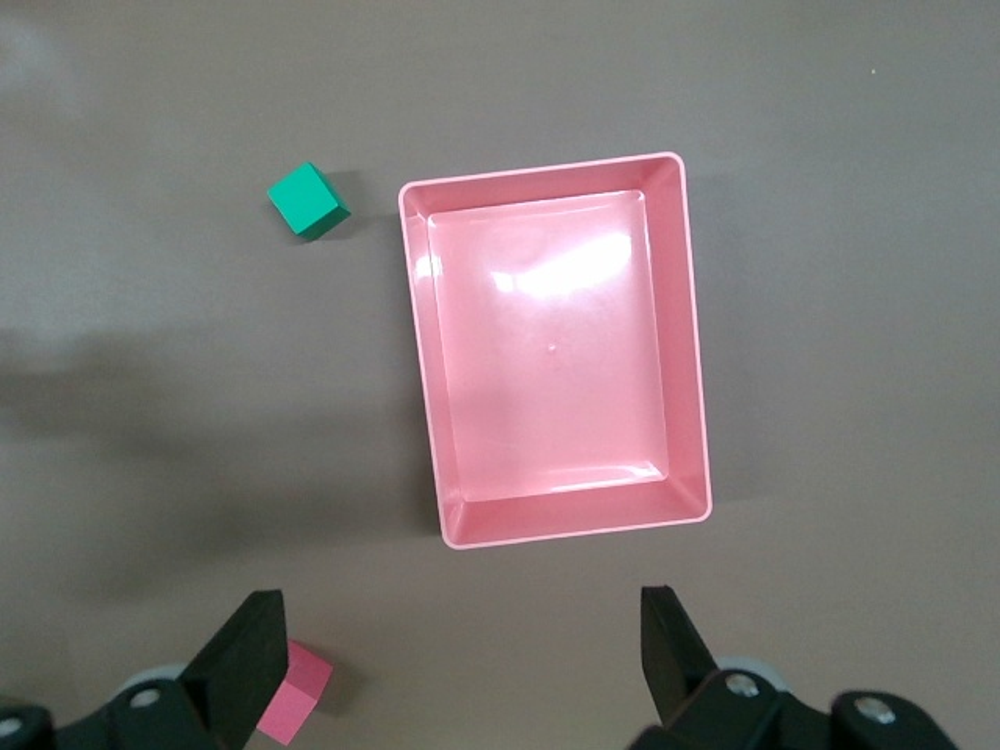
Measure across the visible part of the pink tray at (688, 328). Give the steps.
Real size ≈ 32.5 cm
Edges: (539, 169), (581, 535)
Size in pixels = √((581 − 539)² + (535 − 169)²) = 368 px
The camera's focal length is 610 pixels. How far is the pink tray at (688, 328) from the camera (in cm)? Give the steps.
Depth = focal length × real size ÷ size in pixels = 610 × 32.5 ÷ 368 = 53.9 cm
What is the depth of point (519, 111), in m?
0.580
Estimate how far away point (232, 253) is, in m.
0.599
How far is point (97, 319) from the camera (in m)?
0.608
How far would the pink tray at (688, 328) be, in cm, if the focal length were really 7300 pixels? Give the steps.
Depth = focal length × real size ÷ size in pixels = 7300 × 32.5 ÷ 368 = 644.7 cm
